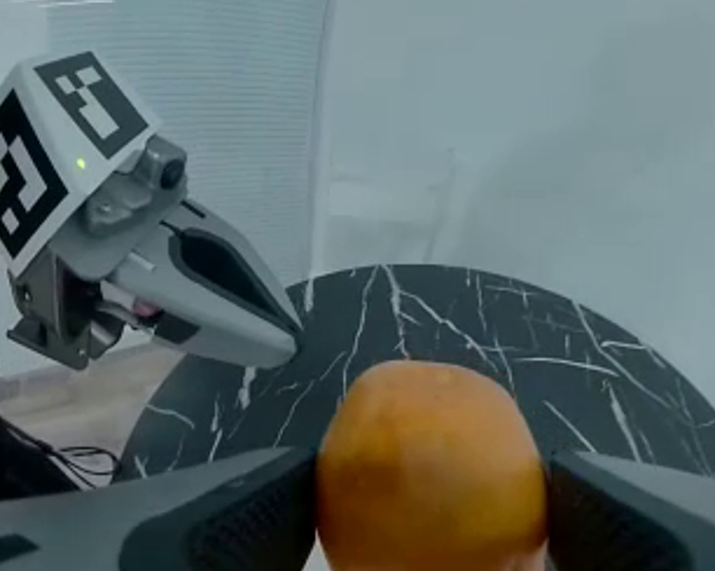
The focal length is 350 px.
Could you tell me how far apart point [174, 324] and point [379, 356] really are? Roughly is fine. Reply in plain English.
My estimate is 32 cm.
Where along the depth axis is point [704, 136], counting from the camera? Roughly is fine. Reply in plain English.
41 cm.
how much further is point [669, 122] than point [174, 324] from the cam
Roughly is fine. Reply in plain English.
28 cm.
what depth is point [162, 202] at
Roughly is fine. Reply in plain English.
Roughly 20 cm from the viewpoint.
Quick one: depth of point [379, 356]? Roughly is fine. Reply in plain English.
Depth: 46 cm.
